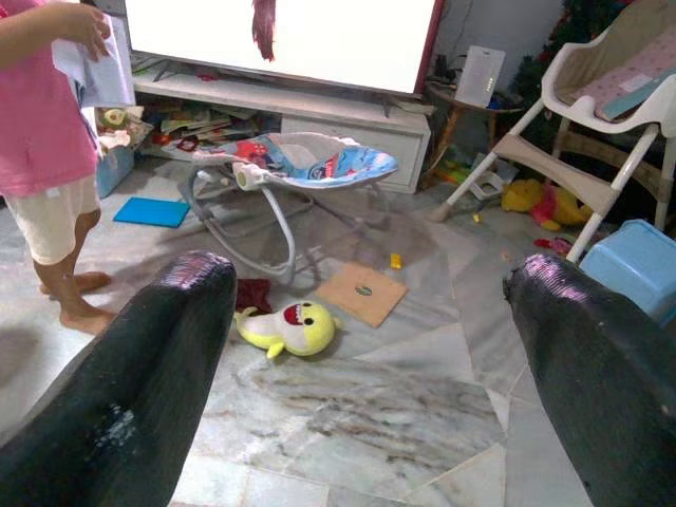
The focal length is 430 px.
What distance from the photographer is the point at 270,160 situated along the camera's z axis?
1.494 meters

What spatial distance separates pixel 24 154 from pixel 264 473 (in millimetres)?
711

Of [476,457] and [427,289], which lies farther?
[427,289]

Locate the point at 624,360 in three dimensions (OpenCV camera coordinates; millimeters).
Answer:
(43, 17, 64)

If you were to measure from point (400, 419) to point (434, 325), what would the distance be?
1.033 feet

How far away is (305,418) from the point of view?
0.916 meters

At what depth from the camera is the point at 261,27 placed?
1581 millimetres

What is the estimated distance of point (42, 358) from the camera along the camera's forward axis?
950 mm

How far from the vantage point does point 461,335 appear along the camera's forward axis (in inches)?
45.79

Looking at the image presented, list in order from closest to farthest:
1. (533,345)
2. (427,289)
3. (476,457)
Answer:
(533,345), (476,457), (427,289)

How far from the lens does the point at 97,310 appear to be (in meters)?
1.036

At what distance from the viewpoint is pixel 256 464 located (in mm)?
829

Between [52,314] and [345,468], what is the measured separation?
0.795 meters

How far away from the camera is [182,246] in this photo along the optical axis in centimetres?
131.4

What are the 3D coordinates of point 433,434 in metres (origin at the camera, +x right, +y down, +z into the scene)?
(0.206, 0.403, 0.923)

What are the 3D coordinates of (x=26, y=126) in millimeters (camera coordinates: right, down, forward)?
(-516, -202, 712)

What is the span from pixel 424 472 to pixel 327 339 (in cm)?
34.7

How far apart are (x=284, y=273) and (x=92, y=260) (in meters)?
0.566

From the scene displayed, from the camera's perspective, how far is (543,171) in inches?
53.58

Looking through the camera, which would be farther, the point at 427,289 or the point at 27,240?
the point at 427,289

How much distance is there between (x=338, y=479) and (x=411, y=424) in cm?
20.2

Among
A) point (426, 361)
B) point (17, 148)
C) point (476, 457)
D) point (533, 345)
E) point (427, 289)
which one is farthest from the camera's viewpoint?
point (427, 289)

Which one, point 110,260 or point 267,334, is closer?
point 267,334
